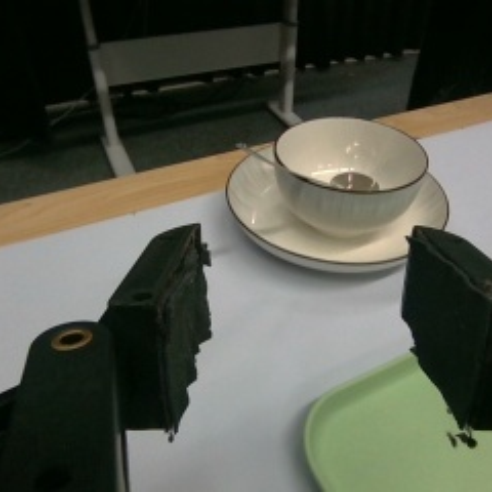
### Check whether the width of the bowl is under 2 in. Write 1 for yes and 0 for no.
0

